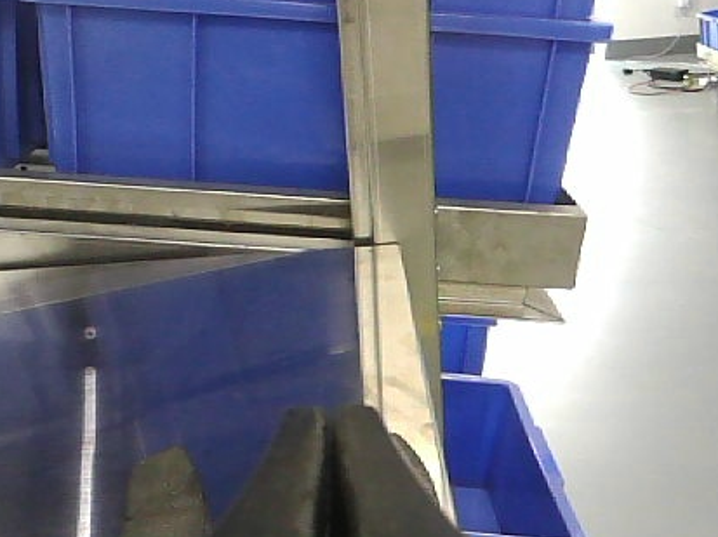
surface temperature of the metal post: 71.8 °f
**In terms of distance from the camera, does the blue bin at (510, 466) exceed the point at (352, 440)? Reply YES or NO.**
YES

**Where along the depth axis is the point at (225, 374), counting from the camera in cm? Roughly is fine.**
49

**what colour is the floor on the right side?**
the floor is a light grey.

**Let me know the depth of the point at (294, 527). Report lengths in cm. Roughly is fine.**
9

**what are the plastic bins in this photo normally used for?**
they're used for storing and carrying parts or other items.

**Check whether the distance from the camera to the point at (426, 16) is below 100 centimetres. Reply YES or NO.**
YES

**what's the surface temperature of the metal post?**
71.8 °f

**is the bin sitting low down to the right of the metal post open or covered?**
open at the top

